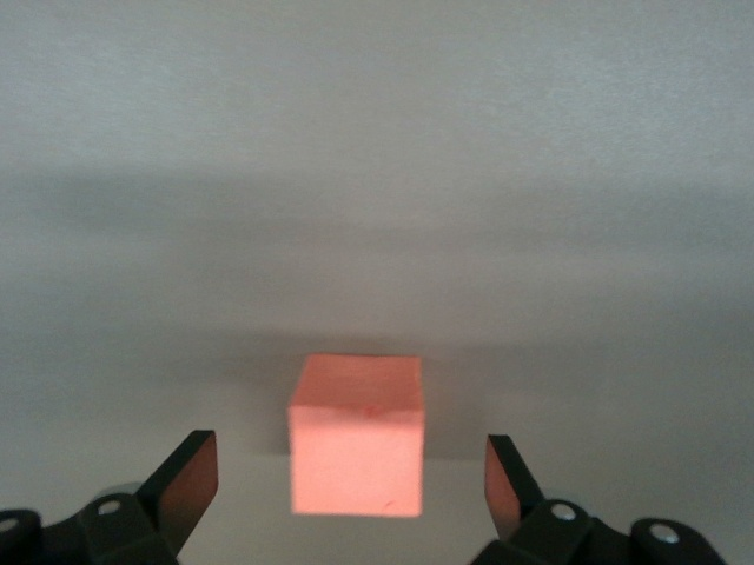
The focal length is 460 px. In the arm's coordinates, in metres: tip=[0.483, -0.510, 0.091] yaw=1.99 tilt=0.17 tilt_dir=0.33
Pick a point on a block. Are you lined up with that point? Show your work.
Block: at (357, 405)
Spot straight below the gripper: (359, 396)
Error right in the picture ≈ 0.001 m
Error up in the picture ≈ -0.001 m
Picture right, in the arm's axes = (cos(yaw), sin(yaw)) = (cos(1.99), sin(1.99)) = (-0.407, 0.913)
Picture up, in the arm's axes = (-sin(yaw), cos(yaw)) = (-0.913, -0.407)
Move = error right · picture right + error up · picture up = 0.001 · (-0.407, 0.913) + (-0.001) · (-0.913, -0.407) = (0.001, 0.001) m
Target = tip + move = (0.483, -0.510) + (0.001, 0.001) = (0.484, -0.509) m
Length of the move = √(0.001² + 0.001²) = 0.001 m
Lined up (within 0.02 m)? 0.001 < 0.02, so yes
